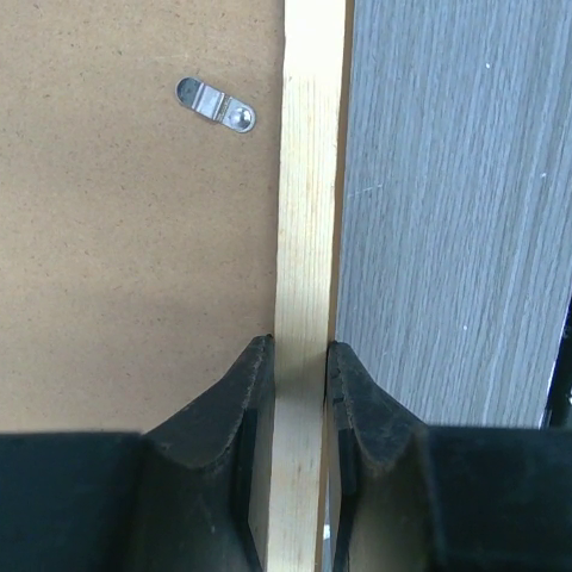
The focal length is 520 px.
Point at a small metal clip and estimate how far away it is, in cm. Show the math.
Location: (199, 95)
Opposite edges: (176, 85), (254, 124)
Span in the image = sqrt((254 - 176)**2 + (124 - 85)**2) = 87 px
Real span ~ 2.9 cm
Distance = focal length * real span / span in the image = 520 * 2.9 / 87 = 17.3 cm
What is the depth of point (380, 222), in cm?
23.0
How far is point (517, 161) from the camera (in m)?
0.224
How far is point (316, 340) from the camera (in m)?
0.147
